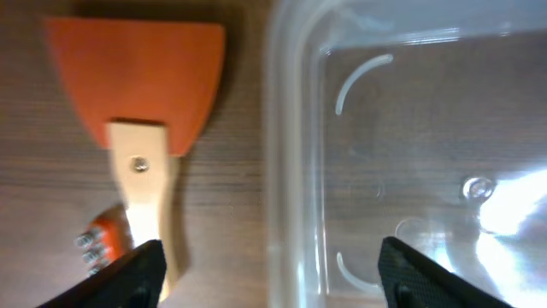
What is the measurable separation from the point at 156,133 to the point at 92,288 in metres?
0.105

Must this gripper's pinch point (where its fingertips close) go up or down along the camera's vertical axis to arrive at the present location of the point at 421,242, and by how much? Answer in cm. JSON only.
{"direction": "down", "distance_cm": 2.0}

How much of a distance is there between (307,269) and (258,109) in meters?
0.110

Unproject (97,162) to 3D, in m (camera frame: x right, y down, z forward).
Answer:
(-0.118, 0.005, 0.184)

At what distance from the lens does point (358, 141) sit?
0.512ft

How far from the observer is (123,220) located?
0.195m

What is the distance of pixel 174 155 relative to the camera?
16.3 cm

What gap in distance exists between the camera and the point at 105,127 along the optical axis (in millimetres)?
161

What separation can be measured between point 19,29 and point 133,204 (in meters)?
0.124

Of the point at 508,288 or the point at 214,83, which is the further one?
the point at 508,288

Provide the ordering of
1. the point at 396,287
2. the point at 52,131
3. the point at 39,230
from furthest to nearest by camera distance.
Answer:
the point at 39,230 → the point at 52,131 → the point at 396,287

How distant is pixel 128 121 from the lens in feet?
0.516

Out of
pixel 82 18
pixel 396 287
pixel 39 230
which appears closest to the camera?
pixel 396 287

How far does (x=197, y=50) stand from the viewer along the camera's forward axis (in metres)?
0.141

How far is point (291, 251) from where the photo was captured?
0.600 ft

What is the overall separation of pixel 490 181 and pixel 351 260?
0.092 m

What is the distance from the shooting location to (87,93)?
0.512 feet

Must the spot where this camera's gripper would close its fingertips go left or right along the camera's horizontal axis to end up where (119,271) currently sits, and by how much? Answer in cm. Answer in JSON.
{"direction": "left", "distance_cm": 3.8}

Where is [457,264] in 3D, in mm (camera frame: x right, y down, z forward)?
(113, 68, 169)

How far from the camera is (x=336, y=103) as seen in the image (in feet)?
0.497

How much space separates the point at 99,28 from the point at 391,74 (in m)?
0.154

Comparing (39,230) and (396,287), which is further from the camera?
(39,230)

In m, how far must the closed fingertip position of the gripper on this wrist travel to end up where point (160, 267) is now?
0.037

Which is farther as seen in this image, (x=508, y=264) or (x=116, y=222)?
(x=116, y=222)

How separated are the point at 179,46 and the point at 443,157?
0.153 m

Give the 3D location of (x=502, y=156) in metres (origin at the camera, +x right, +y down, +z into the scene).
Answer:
(0.122, 0.001, 0.147)

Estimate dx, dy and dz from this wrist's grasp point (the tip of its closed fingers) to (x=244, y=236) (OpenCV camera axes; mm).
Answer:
(-19, 21, 89)
